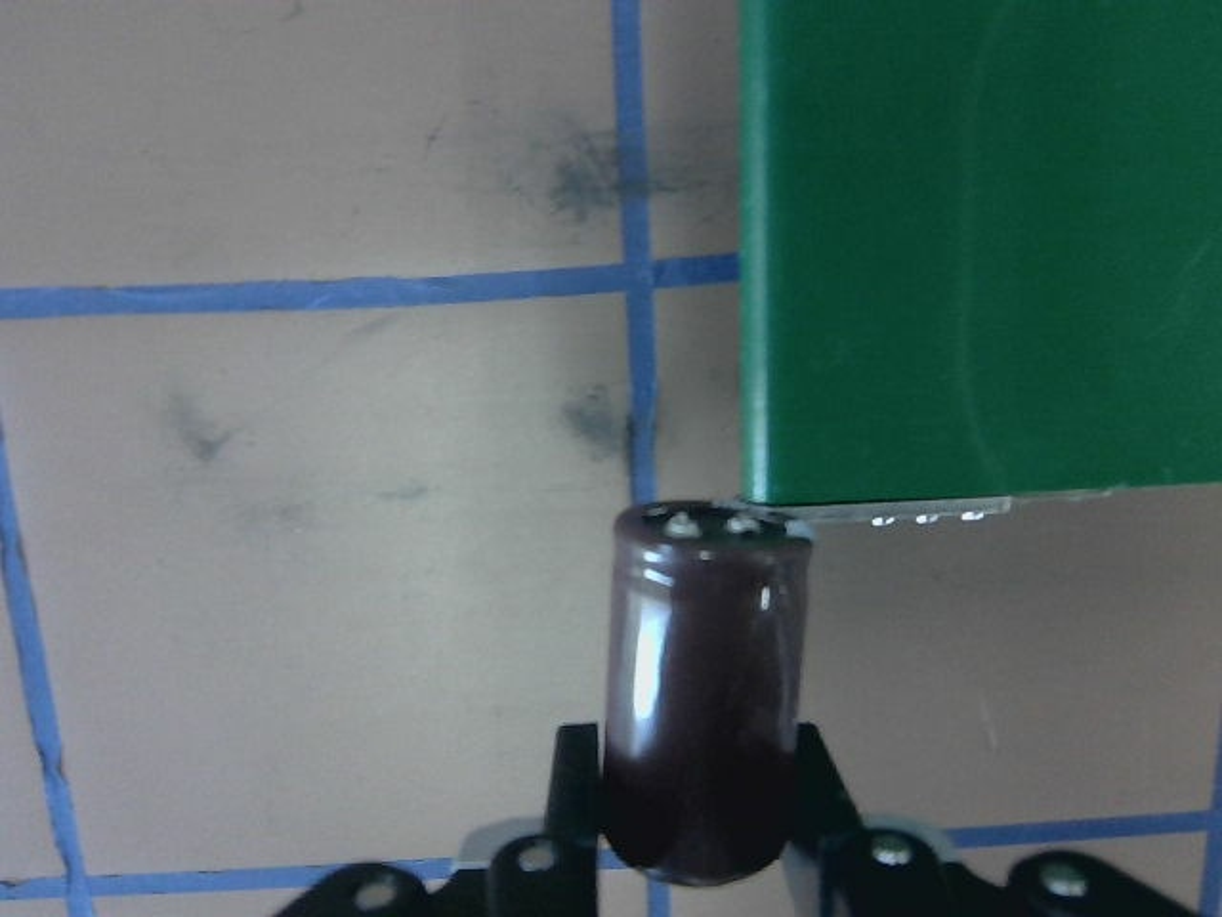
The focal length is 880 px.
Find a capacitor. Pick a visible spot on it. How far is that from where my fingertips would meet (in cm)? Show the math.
Where the fingertips would meet: at (684, 779), depth ≈ 16.0 cm
Capacitor: at (711, 574), depth ≈ 12.4 cm
Ahead = object depth - fingertip depth = 12.4 - 16.0 = -3.6 cm
Right of the fingertips ≈ 0.1 cm
Down from the fingertips ≈ -4.2 cm
Distance = sqrt(ahead^2 + right^2 + down^2) = sqrt((-3.6)^2 + 0.1^2 + (-4.2)^2) = 5.5 cm
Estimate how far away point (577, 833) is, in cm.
12.1
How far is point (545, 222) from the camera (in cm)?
31.7
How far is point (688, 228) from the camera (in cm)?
31.8
